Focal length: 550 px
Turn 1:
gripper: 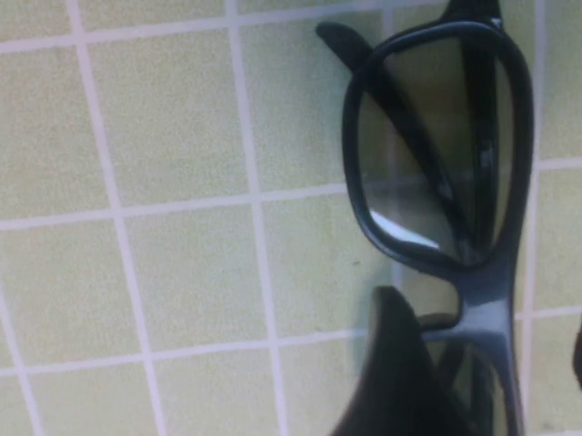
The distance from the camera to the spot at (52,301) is 0.170 meters.
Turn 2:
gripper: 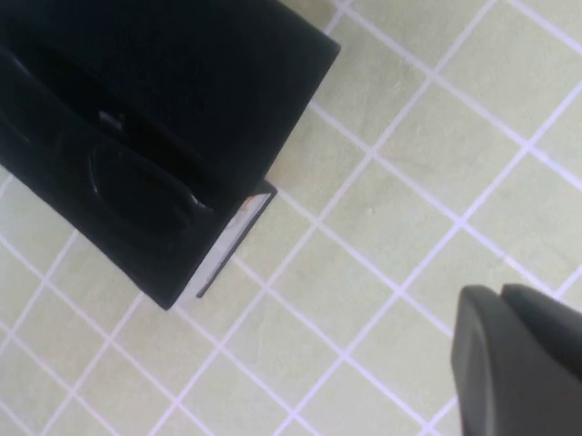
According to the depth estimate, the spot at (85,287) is 0.294 meters from the camera.
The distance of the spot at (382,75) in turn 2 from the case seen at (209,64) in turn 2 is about 0.077 meters.
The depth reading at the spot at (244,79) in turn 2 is 0.205 meters.
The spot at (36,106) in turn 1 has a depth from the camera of 0.152 meters.
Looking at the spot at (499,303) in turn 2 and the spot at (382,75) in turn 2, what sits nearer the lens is the spot at (499,303) in turn 2.
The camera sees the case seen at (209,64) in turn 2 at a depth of 0.209 meters.
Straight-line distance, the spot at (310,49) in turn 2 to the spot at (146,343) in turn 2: 0.175 meters.
